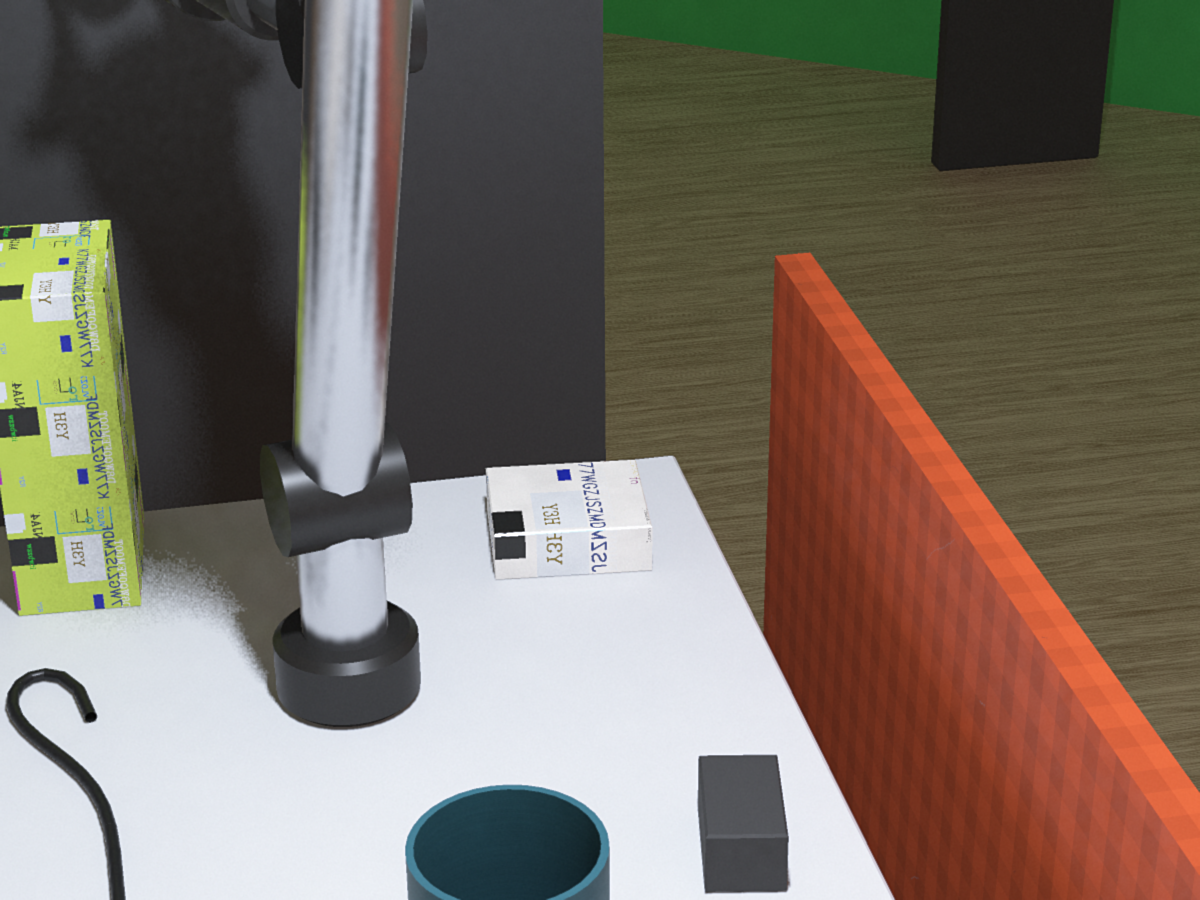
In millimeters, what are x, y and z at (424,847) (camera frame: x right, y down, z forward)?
(-64, 145, 857)

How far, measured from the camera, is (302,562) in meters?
1.060

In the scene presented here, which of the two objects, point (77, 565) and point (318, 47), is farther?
point (77, 565)

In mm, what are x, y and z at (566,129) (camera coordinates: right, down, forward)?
(-21, -201, 1466)

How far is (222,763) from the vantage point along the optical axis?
41.61 inches

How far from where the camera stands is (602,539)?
1189 millimetres

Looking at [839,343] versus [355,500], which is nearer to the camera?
[355,500]

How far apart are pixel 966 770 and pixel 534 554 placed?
0.260 m

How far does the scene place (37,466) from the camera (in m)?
1.130

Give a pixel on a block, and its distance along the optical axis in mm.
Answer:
[742,823], 967 mm

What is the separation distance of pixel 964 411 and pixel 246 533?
186.8 cm

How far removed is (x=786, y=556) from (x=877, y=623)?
0.168 meters

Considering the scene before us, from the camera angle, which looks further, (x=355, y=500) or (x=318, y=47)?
(x=355, y=500)

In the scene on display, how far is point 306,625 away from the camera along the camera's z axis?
1.076 meters

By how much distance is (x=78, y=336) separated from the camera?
1101mm

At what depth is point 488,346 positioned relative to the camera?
1526mm

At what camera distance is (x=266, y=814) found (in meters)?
1.023

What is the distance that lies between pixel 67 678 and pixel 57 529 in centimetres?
8.1
